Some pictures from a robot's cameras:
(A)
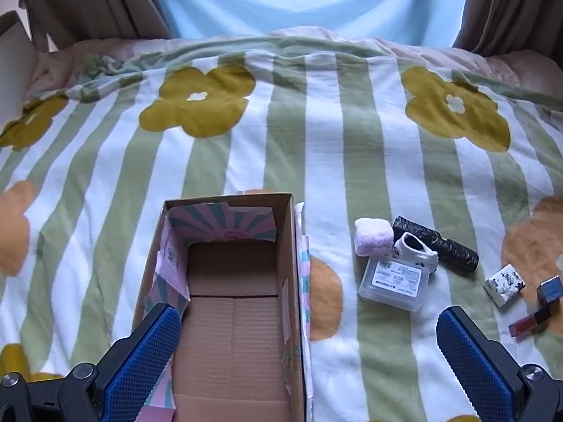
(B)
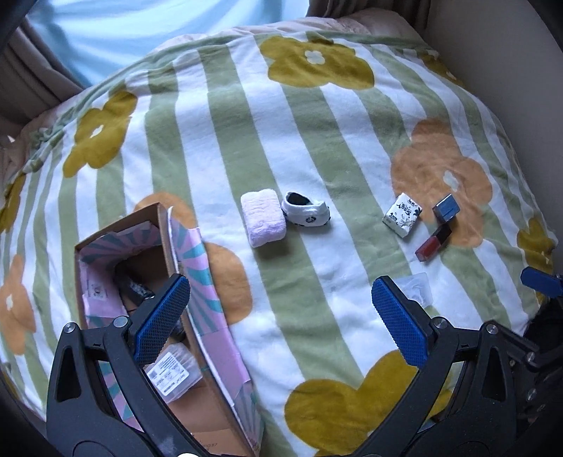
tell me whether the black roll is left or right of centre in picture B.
left
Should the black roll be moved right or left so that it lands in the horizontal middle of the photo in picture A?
left
